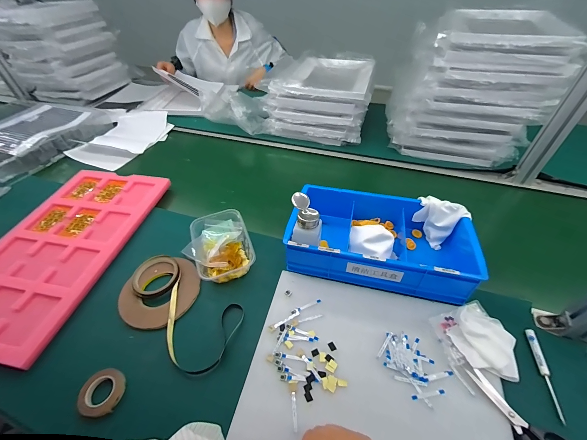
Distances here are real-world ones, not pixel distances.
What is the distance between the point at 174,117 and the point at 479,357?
1151mm

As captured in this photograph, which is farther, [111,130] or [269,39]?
[269,39]

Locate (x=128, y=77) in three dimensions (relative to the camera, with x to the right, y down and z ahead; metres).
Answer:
(-0.828, -0.716, 1.352)

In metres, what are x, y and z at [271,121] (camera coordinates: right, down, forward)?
(-0.075, -0.338, 0.924)

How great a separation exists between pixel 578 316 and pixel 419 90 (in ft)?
1.992

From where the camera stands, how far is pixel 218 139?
103.0 centimetres

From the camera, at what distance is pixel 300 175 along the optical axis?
1.022 m

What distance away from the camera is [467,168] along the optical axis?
2.671ft

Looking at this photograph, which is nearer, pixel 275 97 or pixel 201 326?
pixel 201 326

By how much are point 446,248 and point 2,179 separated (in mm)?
1317

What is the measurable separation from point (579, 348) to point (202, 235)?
0.721 meters

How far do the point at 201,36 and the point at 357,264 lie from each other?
1278 millimetres

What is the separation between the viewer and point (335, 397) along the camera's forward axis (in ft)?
1.330

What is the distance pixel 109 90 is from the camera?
1.322 meters

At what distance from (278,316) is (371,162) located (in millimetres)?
612

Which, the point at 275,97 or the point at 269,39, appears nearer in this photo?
the point at 275,97

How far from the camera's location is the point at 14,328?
50.5 cm

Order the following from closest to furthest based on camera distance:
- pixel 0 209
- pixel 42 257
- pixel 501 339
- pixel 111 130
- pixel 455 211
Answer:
pixel 501 339 → pixel 455 211 → pixel 42 257 → pixel 0 209 → pixel 111 130

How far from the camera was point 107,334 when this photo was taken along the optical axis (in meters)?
0.509

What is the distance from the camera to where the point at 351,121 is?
2.763 ft

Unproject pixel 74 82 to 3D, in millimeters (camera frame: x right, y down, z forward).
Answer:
(-959, -601, 1180)

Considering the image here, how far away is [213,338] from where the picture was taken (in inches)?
18.81

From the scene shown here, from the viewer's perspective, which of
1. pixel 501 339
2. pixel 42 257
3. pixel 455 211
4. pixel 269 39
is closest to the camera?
pixel 501 339
